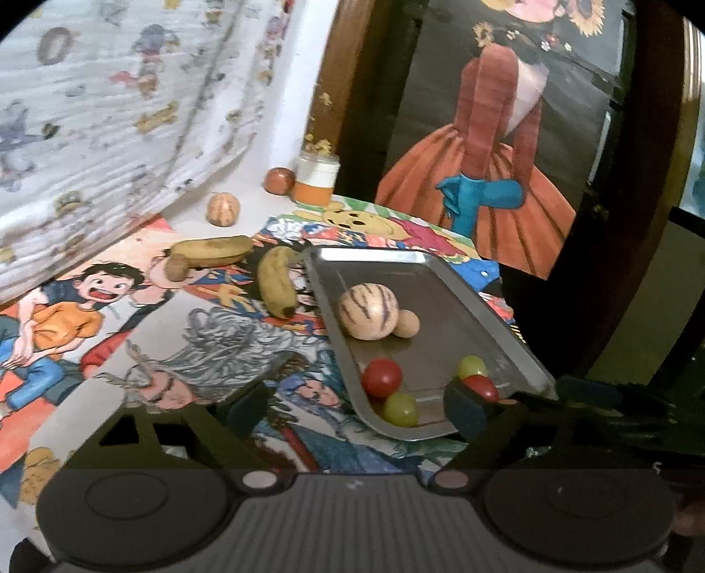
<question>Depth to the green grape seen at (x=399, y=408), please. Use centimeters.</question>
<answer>~21.1cm.</answer>
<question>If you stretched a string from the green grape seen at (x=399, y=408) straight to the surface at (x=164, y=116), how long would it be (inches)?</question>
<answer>~15.3in.</answer>
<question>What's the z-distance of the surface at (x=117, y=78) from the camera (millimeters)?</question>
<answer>~190mm.</answer>
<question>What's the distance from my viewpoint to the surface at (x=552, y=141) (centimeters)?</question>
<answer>~72.2cm.</answer>
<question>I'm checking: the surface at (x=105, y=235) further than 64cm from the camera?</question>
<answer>No.</answer>
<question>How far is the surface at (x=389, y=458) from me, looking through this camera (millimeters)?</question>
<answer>~193mm.</answer>
